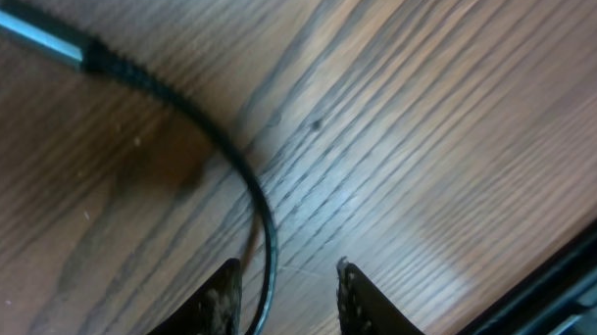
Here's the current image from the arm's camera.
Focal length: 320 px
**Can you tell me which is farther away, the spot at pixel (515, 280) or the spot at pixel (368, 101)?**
The spot at pixel (515, 280).

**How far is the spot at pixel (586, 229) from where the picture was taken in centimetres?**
19.1 centimetres.

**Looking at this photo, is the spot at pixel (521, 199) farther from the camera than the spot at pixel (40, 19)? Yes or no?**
Yes.

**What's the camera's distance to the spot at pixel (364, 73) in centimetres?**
11.8 centimetres.

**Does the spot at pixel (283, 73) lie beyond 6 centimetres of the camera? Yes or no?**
Yes.

